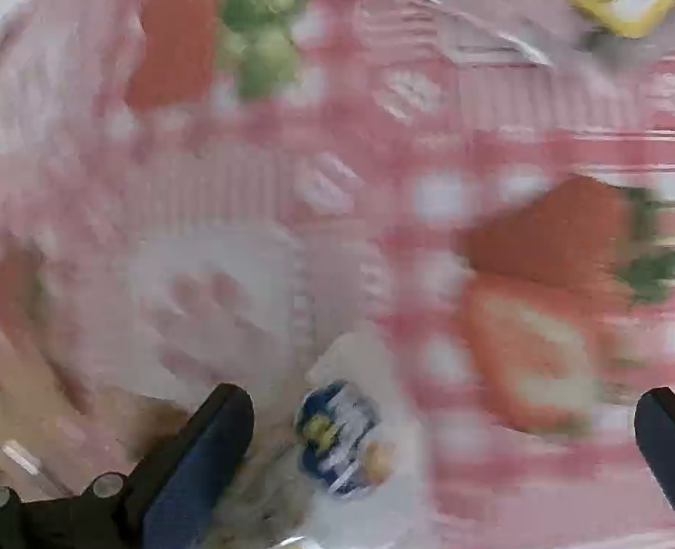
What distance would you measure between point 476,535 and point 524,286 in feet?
0.32

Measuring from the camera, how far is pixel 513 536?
14.9 cm

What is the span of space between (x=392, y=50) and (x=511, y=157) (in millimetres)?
62

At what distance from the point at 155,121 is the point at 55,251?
0.08 metres

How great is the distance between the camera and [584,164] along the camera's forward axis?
5.71 inches

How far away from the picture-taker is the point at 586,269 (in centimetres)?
14.5

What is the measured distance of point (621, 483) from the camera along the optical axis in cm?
13.9

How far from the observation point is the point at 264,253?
0.562 ft

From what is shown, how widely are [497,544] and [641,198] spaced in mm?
145

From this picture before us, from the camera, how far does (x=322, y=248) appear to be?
6.52 inches

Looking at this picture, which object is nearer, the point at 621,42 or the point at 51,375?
the point at 621,42

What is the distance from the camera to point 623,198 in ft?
0.46

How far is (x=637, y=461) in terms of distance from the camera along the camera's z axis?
138 mm

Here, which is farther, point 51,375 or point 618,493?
point 51,375

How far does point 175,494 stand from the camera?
7.6 centimetres

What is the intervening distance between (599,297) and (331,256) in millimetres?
97

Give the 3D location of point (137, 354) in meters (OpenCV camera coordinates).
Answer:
(-0.089, 0.034, 0.186)

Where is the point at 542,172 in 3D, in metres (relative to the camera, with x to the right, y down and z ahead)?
(0.072, -0.036, 0.149)

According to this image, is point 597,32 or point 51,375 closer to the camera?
point 597,32

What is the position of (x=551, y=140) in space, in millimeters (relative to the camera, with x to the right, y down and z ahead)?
(76, -49, 148)
